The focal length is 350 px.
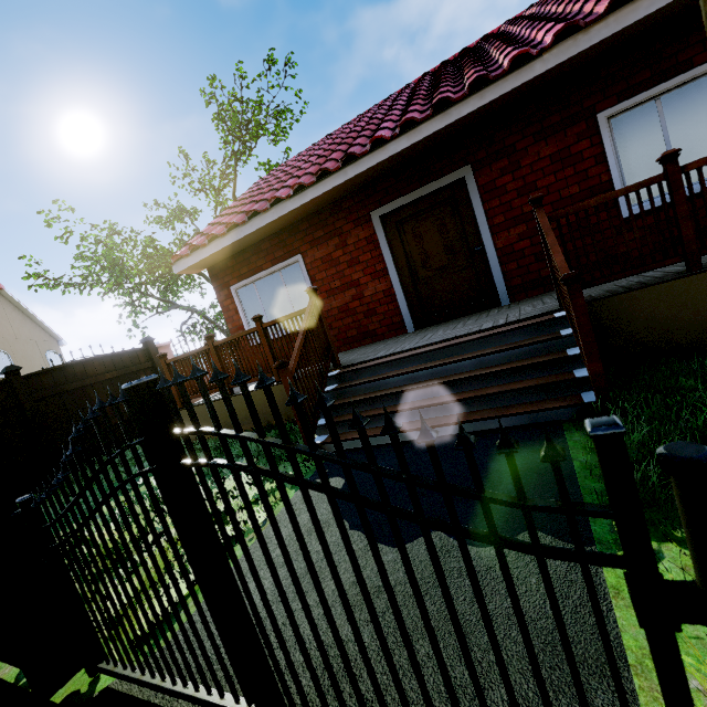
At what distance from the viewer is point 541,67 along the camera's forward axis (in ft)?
14.3

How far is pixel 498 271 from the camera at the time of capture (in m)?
5.60

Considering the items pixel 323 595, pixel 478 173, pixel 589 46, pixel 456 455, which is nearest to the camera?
pixel 323 595

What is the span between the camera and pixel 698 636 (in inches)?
49.3

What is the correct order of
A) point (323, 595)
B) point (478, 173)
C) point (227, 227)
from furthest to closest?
point (227, 227), point (478, 173), point (323, 595)

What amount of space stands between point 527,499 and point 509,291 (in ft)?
17.9

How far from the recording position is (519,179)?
524cm

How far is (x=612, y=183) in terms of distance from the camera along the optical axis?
482 centimetres

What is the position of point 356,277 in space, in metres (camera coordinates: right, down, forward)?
(0.05, -1.42, 6.65)

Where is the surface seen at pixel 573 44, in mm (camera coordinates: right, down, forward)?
(2608, -3654, 4184)

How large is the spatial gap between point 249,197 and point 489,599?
886cm

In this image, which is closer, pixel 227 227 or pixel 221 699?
pixel 221 699

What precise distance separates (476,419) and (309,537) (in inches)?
69.6

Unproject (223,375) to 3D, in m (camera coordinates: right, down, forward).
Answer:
(-0.40, 0.07, 1.08)

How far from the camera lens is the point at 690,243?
319 centimetres

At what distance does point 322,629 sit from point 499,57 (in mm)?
6954

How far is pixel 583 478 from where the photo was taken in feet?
7.21

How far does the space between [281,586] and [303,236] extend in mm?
6525

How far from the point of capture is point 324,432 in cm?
429

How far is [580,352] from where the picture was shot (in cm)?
309

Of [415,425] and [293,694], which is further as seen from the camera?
[415,425]

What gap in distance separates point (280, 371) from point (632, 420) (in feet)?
10.3

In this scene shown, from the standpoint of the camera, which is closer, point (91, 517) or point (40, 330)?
point (91, 517)
